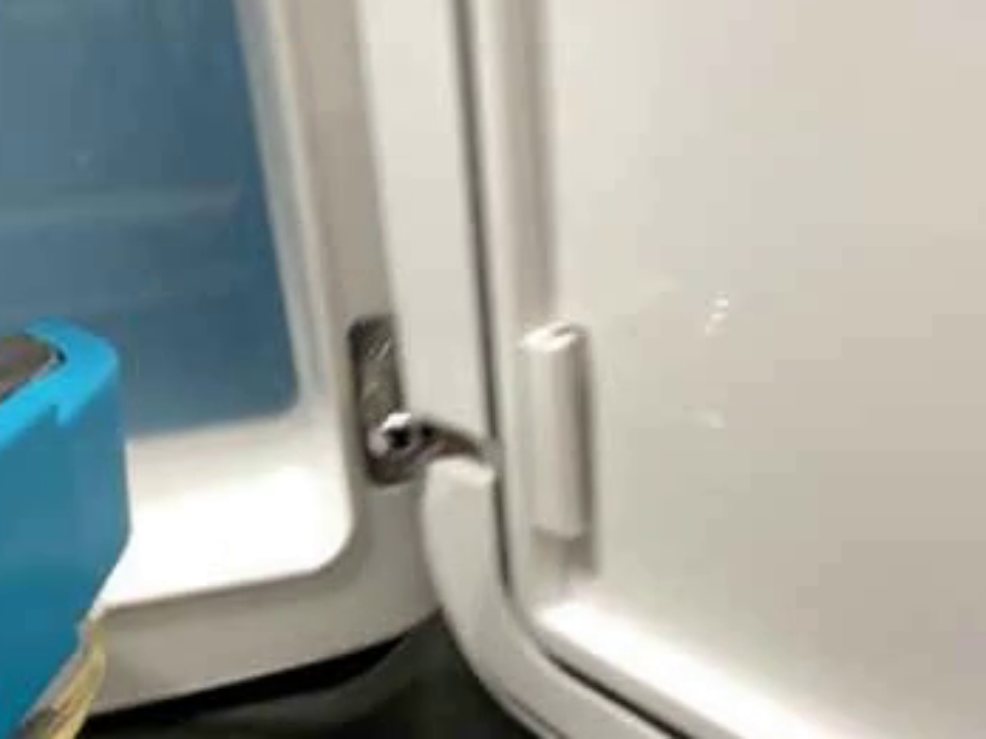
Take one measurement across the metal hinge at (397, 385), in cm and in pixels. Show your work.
True size ≈ 2.9 cm
Opposite edges: (374, 318), (425, 462)
Size in the image = √((425 − 374)² + (462 − 318)²) = 153 px
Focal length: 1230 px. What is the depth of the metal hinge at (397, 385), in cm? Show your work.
Depth = focal length × true size / size in the image = 1230 × 2.9 / 153 = 23.3 cm
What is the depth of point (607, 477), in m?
0.19
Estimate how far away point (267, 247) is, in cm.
29.9
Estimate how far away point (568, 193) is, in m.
0.18
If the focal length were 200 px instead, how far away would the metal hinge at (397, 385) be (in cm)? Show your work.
Depth = focal length × true size / size in the image = 200 × 2.9 / 153 = 3.8 cm
